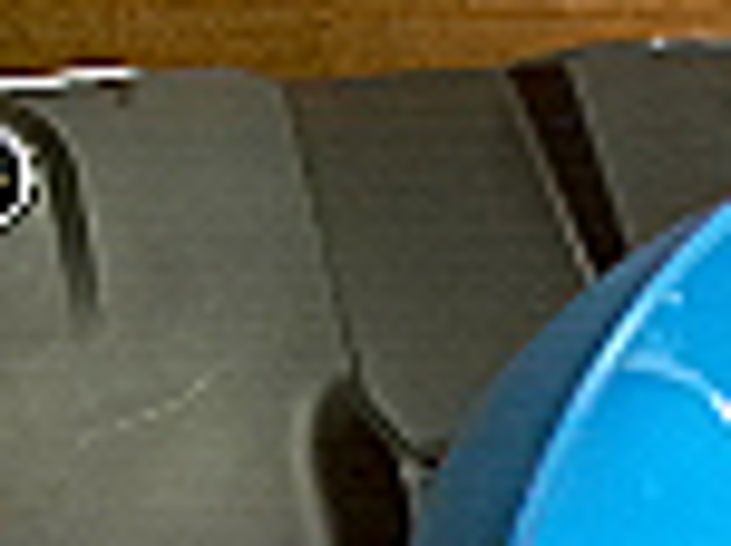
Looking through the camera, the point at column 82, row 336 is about 0.418 m away.
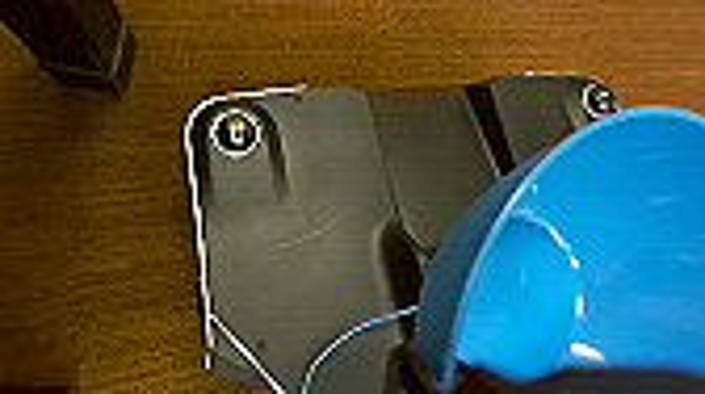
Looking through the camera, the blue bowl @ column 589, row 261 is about 0.181 m away.
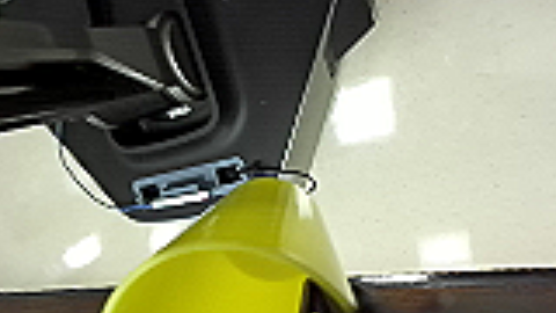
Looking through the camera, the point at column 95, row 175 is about 0.588 m away.
